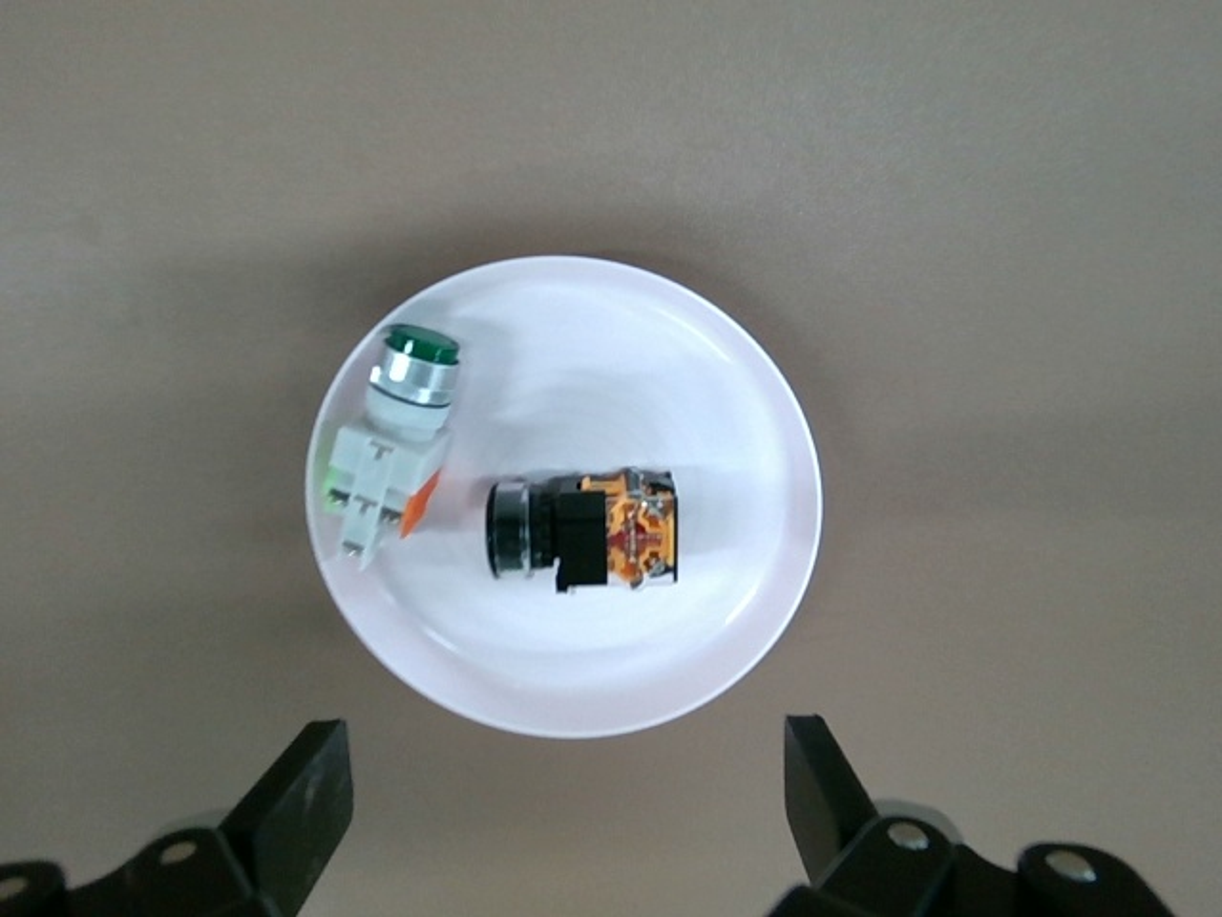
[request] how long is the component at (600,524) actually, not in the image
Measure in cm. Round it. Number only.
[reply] 7
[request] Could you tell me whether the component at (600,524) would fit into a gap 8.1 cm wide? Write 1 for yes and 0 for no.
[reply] 1
